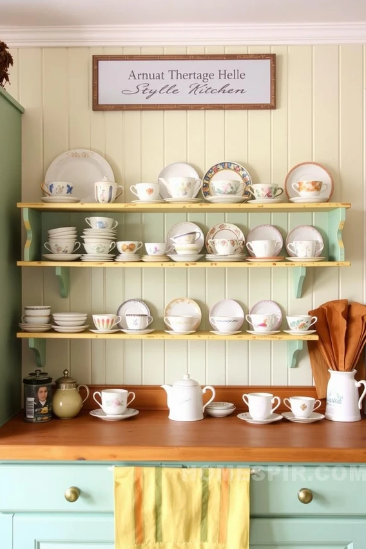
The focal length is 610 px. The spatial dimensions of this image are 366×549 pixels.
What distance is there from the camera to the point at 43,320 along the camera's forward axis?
2.44 metres

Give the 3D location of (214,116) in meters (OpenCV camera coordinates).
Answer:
(0.13, -0.67, 2.59)

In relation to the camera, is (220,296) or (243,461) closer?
(243,461)

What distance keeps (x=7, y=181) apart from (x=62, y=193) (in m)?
0.22

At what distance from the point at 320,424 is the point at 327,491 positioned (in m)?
0.35

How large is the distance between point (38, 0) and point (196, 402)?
64.6 inches

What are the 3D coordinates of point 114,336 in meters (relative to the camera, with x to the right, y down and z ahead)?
(-0.27, 0.24, 2.37)

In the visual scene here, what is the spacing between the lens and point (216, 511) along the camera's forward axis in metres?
2.00

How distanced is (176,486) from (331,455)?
52 cm

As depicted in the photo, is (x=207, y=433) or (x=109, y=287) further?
(x=109, y=287)

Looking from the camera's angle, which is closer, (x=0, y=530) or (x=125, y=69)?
(x=0, y=530)

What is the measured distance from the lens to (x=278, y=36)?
2569mm

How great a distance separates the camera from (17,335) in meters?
2.41

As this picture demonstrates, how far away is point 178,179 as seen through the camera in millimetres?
2371

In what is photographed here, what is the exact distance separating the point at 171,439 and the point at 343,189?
1266 mm

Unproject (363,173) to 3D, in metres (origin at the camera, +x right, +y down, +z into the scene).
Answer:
(0.76, -0.42, 2.57)

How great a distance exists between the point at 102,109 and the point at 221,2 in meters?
0.65

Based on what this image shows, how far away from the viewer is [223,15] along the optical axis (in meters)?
2.46

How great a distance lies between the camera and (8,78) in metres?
2.31

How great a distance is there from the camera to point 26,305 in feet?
8.56

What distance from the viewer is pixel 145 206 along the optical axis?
236cm
